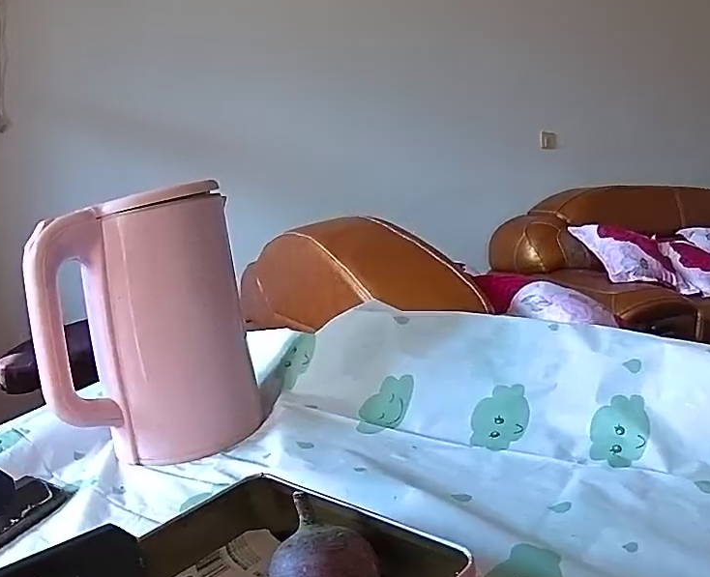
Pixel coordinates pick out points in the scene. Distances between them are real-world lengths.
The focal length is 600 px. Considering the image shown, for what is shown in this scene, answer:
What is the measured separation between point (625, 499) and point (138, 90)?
7.879 ft

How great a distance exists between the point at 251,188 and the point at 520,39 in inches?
60.95

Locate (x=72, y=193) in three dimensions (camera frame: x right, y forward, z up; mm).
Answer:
(-1132, 2194, 437)

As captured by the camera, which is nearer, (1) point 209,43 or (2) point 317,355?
(2) point 317,355

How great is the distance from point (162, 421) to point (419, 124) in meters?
2.438

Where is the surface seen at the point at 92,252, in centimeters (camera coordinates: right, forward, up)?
(-20.2, 43.0, 3.7)

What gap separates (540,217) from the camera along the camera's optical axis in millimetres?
2730

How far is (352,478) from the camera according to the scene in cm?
36.9

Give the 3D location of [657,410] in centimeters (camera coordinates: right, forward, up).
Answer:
(21.3, 37.5, -7.9)

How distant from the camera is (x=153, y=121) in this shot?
2.280 m

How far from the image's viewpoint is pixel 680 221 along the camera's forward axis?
2.878 metres

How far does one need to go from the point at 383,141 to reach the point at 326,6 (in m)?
0.696

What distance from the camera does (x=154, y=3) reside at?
2213 millimetres

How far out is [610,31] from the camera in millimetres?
2980

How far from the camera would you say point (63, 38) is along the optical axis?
6.872ft

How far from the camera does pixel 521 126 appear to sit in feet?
9.404

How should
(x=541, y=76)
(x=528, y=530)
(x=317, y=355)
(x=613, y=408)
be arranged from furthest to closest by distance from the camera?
(x=541, y=76) > (x=317, y=355) > (x=613, y=408) > (x=528, y=530)

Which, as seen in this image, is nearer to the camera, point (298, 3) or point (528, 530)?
point (528, 530)

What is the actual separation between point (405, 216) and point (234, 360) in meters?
2.285

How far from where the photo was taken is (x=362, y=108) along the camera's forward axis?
258.6 cm

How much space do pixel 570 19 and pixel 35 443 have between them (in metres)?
3.235

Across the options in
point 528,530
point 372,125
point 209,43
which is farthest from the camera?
point 372,125

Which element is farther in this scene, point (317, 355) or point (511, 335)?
point (317, 355)
